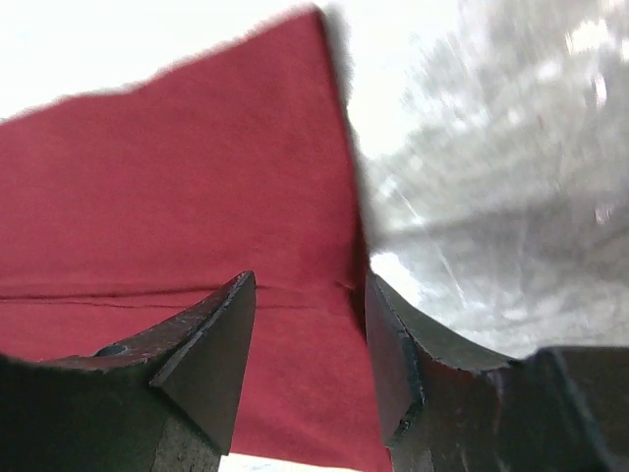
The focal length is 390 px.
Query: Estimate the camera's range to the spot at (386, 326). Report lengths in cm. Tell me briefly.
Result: About 9.5 cm.
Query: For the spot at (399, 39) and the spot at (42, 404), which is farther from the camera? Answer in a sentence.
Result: The spot at (399, 39) is further away.
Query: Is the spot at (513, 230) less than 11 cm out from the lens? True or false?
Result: false
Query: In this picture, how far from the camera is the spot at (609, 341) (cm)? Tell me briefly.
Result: Maybe 16.2 cm.
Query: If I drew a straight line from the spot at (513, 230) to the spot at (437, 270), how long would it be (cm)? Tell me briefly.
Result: Somewhere around 3.7 cm.
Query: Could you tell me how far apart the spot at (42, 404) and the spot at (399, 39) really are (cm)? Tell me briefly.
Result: 16.8 cm or so.
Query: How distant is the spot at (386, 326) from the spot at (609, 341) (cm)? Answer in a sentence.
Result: I'd say 12.8 cm.
